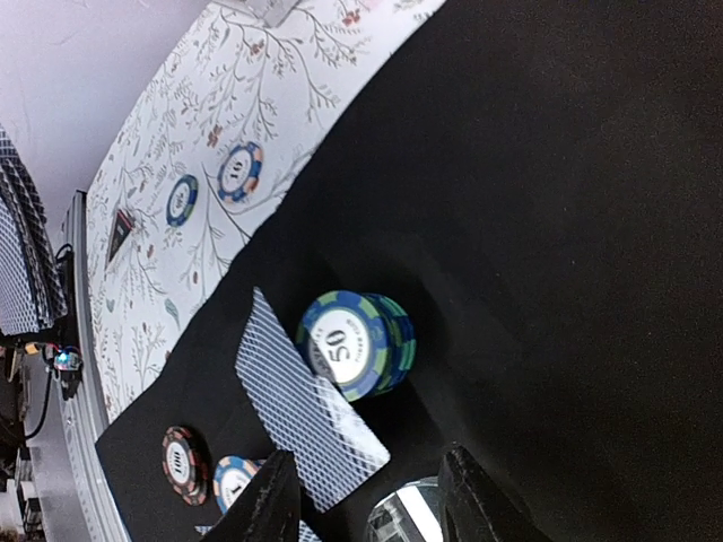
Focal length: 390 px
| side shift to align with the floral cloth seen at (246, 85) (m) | 0.083 left |
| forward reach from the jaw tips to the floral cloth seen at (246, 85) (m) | 0.213 |
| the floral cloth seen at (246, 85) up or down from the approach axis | up |
